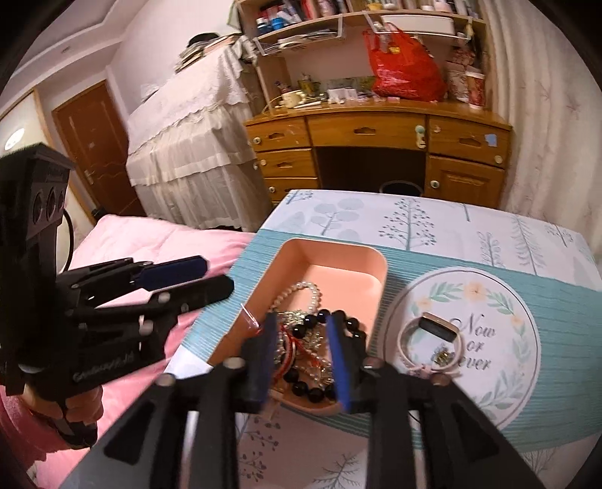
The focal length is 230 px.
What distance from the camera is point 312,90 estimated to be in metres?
1.114

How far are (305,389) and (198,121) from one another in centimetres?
133.3

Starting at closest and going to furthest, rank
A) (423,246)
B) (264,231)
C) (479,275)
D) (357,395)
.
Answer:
(357,395) → (479,275) → (423,246) → (264,231)

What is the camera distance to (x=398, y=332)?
0.700 ft

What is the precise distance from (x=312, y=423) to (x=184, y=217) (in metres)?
1.717

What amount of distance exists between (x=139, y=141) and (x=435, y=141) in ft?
6.864

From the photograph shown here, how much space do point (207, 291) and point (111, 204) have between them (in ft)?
10.744

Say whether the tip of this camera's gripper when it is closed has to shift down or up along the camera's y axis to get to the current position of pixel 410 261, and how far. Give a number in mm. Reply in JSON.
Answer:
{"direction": "up", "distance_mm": 33}

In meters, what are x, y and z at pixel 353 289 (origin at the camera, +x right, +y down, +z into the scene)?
(0.060, 0.036, 0.262)

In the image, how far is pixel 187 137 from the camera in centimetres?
106.5

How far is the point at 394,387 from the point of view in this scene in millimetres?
64

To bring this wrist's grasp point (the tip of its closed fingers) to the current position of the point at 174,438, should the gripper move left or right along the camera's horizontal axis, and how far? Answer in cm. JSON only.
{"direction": "left", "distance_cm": 4.1}

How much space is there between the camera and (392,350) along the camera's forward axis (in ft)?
0.662

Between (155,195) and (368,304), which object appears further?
(155,195)

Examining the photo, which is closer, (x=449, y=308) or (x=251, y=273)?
(x=449, y=308)

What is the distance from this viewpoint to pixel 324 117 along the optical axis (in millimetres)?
803

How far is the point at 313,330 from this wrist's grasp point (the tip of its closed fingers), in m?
0.100

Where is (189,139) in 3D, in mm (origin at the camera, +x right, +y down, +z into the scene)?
(-637, -674, 1058)

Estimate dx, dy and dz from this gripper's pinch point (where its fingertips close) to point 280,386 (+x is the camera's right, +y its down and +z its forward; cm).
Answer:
(-2.1, 8.2, 6.2)

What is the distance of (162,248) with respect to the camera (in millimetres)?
681

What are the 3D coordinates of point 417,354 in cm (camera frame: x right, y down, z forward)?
(11.3, 9.4, 19.1)

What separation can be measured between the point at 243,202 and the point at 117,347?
1.255 metres

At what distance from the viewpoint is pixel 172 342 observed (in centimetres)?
42.8

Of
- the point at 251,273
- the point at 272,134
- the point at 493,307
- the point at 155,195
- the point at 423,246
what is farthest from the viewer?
the point at 155,195

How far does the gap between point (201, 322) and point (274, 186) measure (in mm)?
1037

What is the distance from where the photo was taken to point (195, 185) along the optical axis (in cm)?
130.1

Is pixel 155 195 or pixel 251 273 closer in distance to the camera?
pixel 251 273
